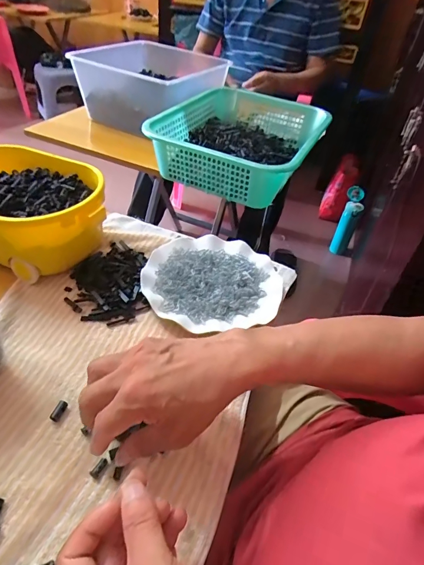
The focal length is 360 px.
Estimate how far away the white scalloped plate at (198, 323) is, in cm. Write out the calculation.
Edges: (140, 285), (283, 285)
True span ≈ 19.4 cm
Span in the image = 283 − 140 = 143 px
Depth = focal length × true span / span in the image = 360 × 19.4 / 143 = 48.8 cm
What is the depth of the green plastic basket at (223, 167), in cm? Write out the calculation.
Edges: (145, 121), (299, 167)
True span ≈ 34.5 cm
Span in the image = √((299 − 145)² + (167 − 121)²) = 161 px
Depth = focal length × true span / span in the image = 360 × 34.5 / 161 = 77.1 cm
